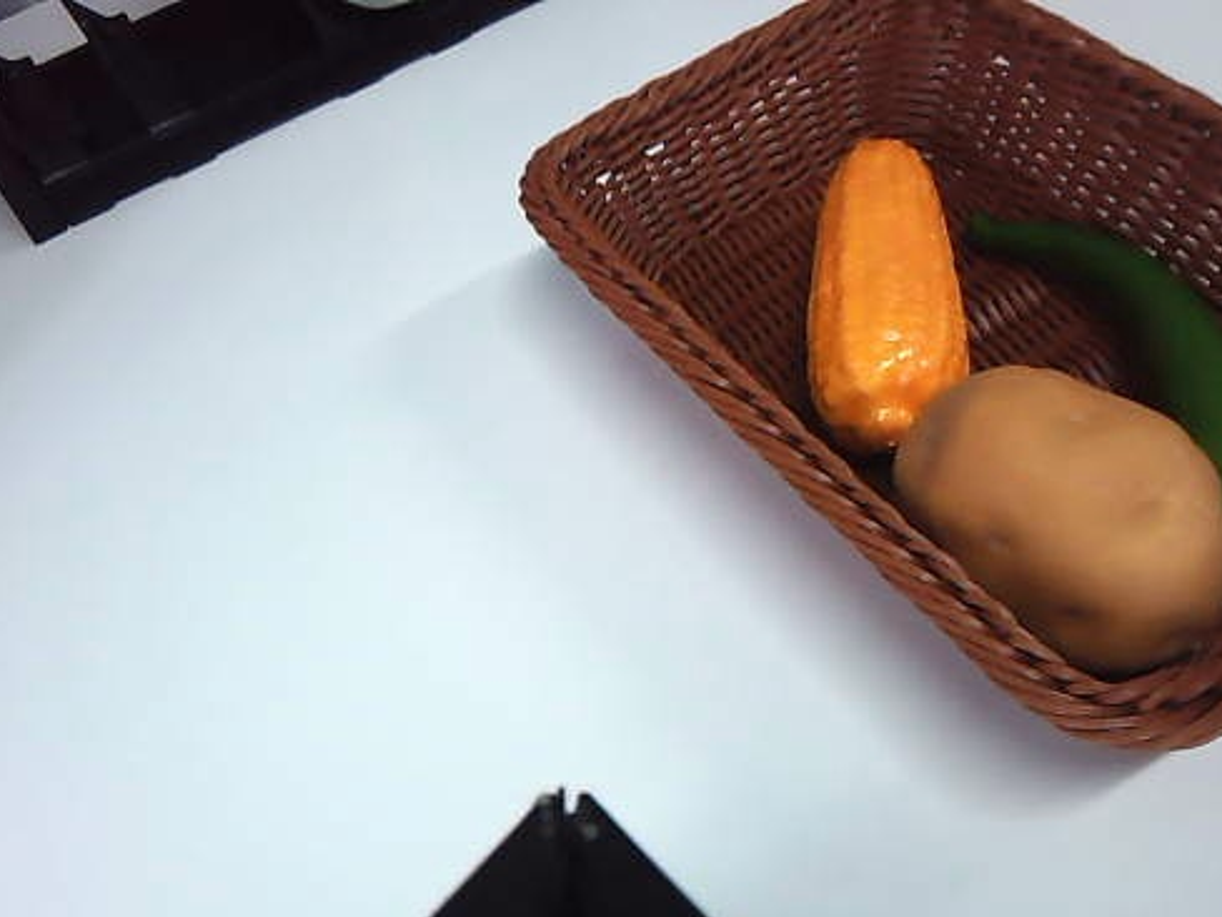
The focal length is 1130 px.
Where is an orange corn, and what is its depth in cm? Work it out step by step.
Position in the image: (880, 286)
Edge pixels: (810, 295), (962, 295)
Size in the image = 962 - 810 = 152 px
True size: about 4.7 cm
Depth = focal length * true size / size in the image = 1130 * 4.7 / 152 = 34.9 cm
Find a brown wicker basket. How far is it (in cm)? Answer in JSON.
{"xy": [699, 176], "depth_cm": 42.6}
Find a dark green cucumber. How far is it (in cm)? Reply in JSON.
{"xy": [1163, 352], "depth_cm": 35.5}
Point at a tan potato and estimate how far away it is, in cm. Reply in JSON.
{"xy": [1067, 514], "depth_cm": 28.6}
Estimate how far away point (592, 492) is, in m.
0.399
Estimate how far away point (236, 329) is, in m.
0.476
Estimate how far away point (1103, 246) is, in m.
0.388
